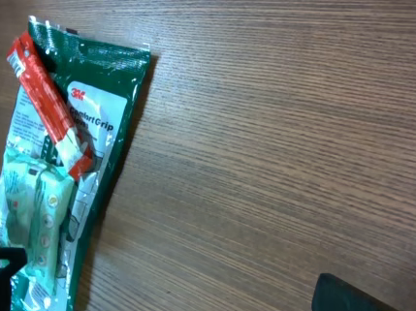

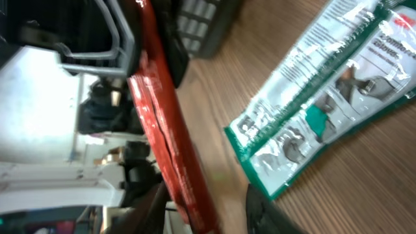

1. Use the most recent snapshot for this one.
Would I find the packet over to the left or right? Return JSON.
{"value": "right"}
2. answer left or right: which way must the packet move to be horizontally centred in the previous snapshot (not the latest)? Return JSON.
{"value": "right"}
